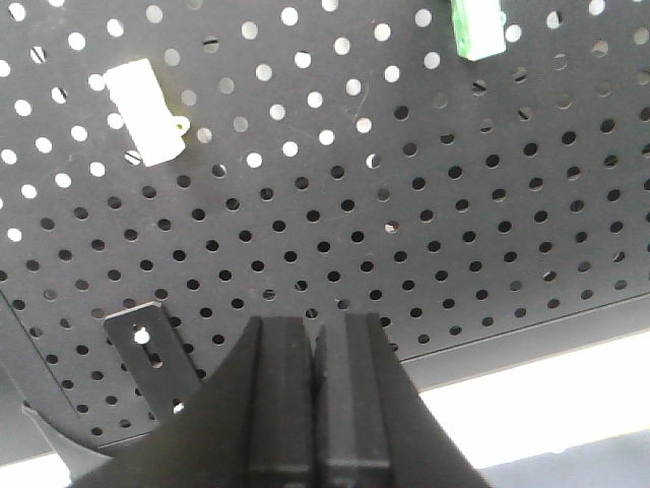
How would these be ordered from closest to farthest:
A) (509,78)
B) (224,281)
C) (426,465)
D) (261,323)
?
(426,465)
(261,323)
(509,78)
(224,281)

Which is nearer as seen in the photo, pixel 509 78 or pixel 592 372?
pixel 509 78

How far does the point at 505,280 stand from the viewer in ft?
0.754

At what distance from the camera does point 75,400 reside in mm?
251

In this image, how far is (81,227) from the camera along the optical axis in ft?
0.706

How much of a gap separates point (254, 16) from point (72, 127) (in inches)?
3.31

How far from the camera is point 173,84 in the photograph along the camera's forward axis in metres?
0.194

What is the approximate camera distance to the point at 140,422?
0.256 m

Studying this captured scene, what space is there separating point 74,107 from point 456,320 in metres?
0.190

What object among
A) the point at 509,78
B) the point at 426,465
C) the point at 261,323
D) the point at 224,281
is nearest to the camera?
the point at 426,465

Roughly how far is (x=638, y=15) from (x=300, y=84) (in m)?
0.130

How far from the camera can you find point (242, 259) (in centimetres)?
22.3

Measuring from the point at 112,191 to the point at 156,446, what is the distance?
0.163 metres

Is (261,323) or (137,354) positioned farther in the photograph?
(137,354)

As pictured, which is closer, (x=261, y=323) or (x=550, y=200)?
(x=261, y=323)

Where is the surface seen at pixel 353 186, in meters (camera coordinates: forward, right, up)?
(0.211, 0.017, 0.015)

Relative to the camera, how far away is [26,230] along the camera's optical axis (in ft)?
0.707

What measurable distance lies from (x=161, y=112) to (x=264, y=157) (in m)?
0.043

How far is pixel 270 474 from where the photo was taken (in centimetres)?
6.7

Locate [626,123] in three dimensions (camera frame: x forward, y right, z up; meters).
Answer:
(0.204, 0.126, 0.040)

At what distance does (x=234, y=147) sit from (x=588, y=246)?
161mm

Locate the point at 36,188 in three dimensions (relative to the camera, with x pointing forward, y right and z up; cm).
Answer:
(20.8, -11.5, 1.4)

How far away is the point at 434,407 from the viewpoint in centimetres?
25.4
